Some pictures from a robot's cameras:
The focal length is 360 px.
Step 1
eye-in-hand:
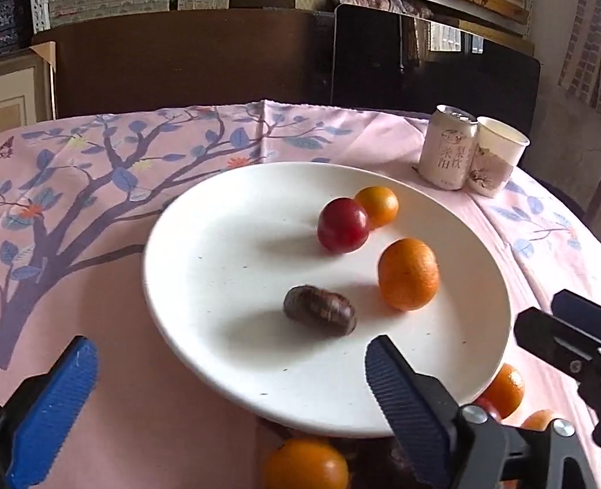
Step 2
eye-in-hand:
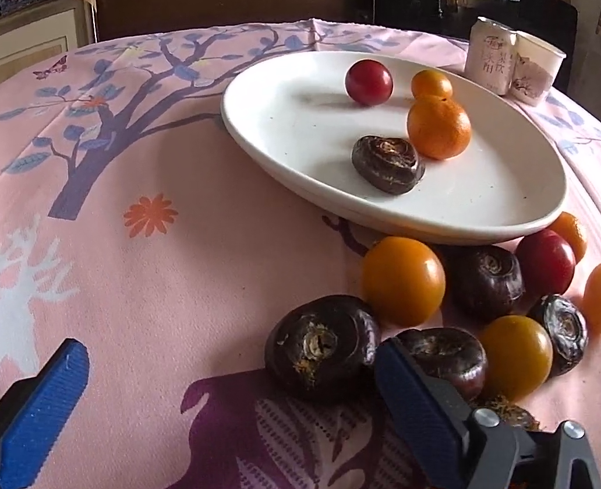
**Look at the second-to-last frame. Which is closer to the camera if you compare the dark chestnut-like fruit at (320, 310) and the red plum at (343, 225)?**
The dark chestnut-like fruit is closer to the camera.

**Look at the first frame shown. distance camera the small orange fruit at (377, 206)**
That's 29.4 cm.

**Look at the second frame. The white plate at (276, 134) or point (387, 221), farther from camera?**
The white plate at (276, 134) sits farther back.

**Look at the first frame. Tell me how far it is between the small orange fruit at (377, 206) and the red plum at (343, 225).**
Looks like 5.3 cm.

